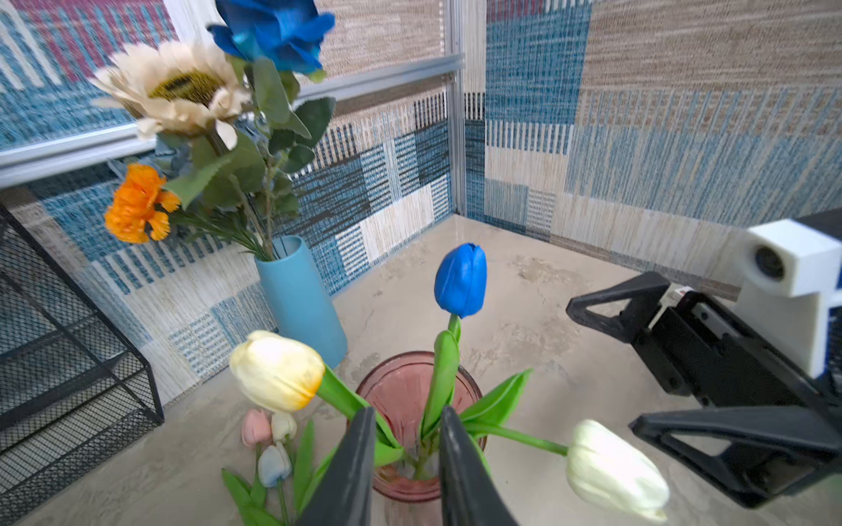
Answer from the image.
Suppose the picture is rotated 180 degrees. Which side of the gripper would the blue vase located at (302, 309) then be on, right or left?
right
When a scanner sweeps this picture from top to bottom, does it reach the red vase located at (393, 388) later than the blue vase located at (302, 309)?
yes
